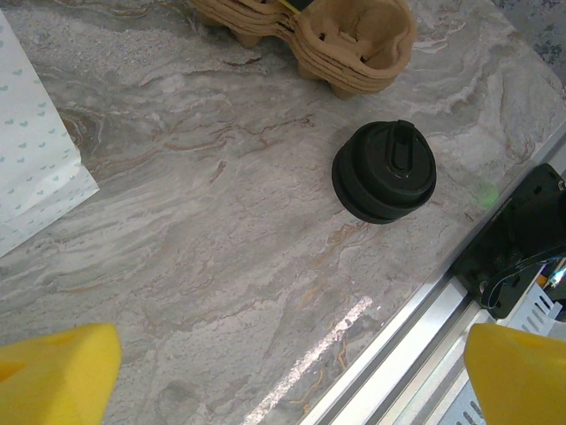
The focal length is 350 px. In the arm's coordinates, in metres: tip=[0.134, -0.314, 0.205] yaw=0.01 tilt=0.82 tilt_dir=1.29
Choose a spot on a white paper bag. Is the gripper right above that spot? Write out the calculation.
White paper bag: pixel (46, 181)
Going straight down, the gripper lands at: (220, 335)
Gap right in the image ≈ -0.115 m
Gap up in the image ≈ 0.088 m
Image right, in the arm's axes = (cos(yaw), sin(yaw)) = (cos(0.01), sin(0.01)) = (1.000, 0.010)
Image up, in the arm's axes = (-sin(yaw), cos(yaw)) = (-0.010, 1.000)
Move = gap right · image right + gap up · image up = -0.115 · (1.000, 0.010) + 0.088 · (-0.010, 1.000) = (-0.116, 0.087) m
Target = tip + move = (0.134, -0.314) + (-0.116, 0.087) = (0.018, -0.227) m
Length of the move = √((-0.116)² + 0.087²) = 0.145 m
Lined up (within 0.02 m)? 0.145 ≥ 0.02, so no
